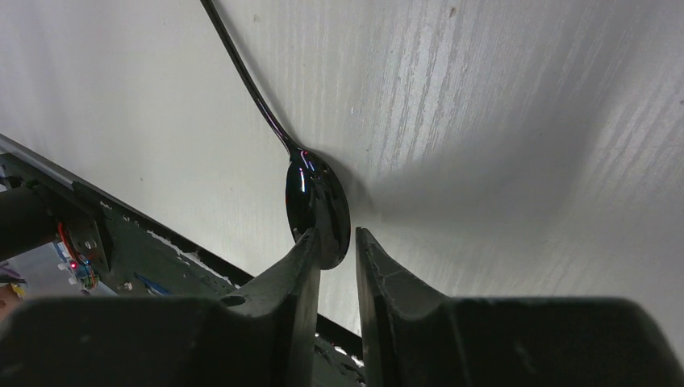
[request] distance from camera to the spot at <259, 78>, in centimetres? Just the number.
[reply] 16.3
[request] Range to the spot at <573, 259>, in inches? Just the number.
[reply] 4.7
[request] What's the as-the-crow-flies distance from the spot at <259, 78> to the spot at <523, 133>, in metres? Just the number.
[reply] 0.115
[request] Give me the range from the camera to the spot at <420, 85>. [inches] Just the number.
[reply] 4.9
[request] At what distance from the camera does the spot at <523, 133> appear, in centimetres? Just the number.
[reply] 11.3
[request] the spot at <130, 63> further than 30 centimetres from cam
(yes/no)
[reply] no
